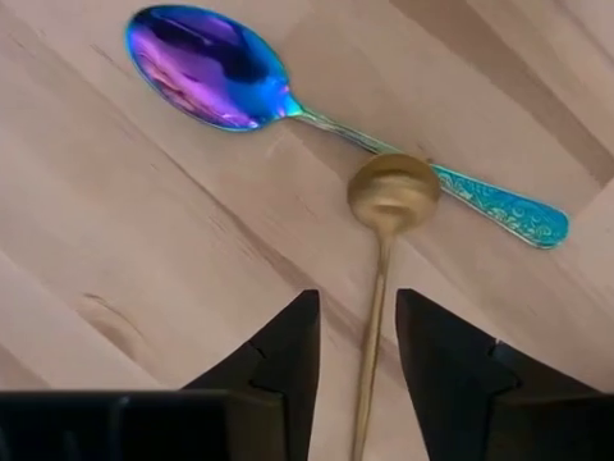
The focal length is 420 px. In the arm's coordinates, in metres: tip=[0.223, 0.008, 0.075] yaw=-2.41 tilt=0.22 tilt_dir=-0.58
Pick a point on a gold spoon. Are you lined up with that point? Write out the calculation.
Gold spoon: pixel (390, 196)
Spot straight below the gripper: (357, 246)
Offset right in the image ~ 0.014 m
Offset up in the image ~ 0.024 m
Image right, in the arm's axes = (cos(yaw), sin(yaw)) = (cos(-2.41), sin(-2.41)) = (-0.744, -0.668)
Image up, in the arm's axes = (-sin(yaw), cos(yaw)) = (0.668, -0.744)
Move = offset right * image right + offset up * image up = 0.014 * (-0.744, -0.668) + 0.024 * (0.668, -0.744) = (0.006, -0.027) m
Target = tip + move = (0.223, 0.008) + (0.006, -0.027) = (0.229, -0.019) m
Distance to move = sqrt(0.006**2 + (-0.027)**2) = 0.028 m
Lined up (within 0.02 m)? 0.028 >= 0.02, so no
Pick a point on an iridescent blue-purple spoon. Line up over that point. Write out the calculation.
Iridescent blue-purple spoon: pixel (209, 67)
Spot straight below the gripper: (357, 246)
Offset right in the image ~ -0.061 m
Offset up in the image ~ 0.075 m
Image right, in the arm's axes = (cos(yaw), sin(yaw)) = (cos(-2.41), sin(-2.41)) = (-0.744, -0.668)
Image up, in the arm's axes = (-sin(yaw), cos(yaw)) = (0.668, -0.744)
Move = offset right * image right + offset up * image up = -0.061 * (-0.744, -0.668) + 0.075 * (0.668, -0.744) = (0.095, -0.015) m
Target = tip + move = (0.223, 0.008) + (0.095, -0.015) = (0.318, -0.007) m
Distance to move = sqrt(0.095**2 + (-0.015)**2) = 0.096 m
Lined up before the move (within 0.02 m)? 0.096 >= 0.02, so no
